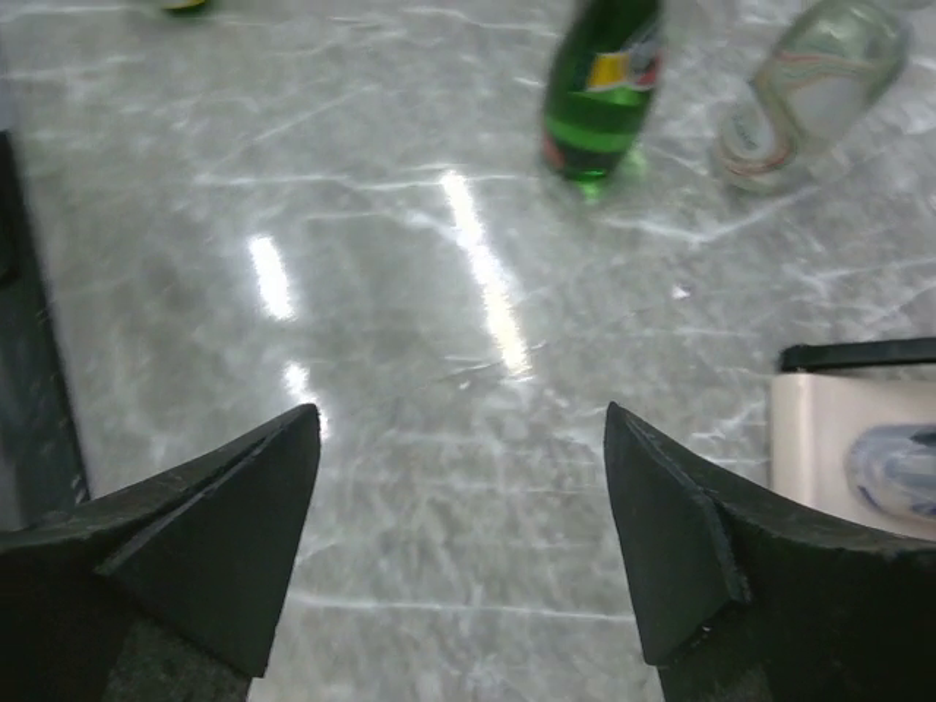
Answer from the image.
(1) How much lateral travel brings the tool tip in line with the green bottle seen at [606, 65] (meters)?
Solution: 0.069 meters right
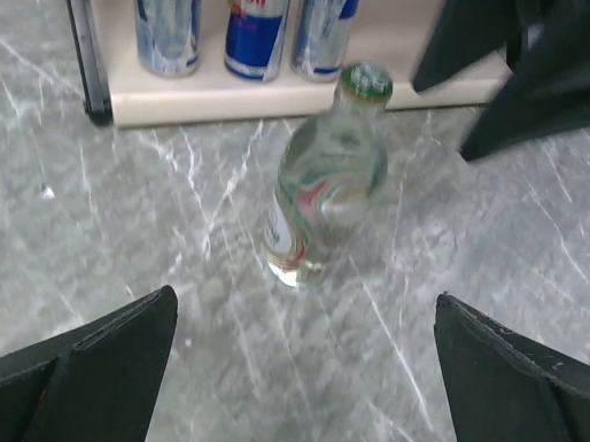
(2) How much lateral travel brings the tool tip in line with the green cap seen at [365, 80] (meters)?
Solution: 0.025 meters right
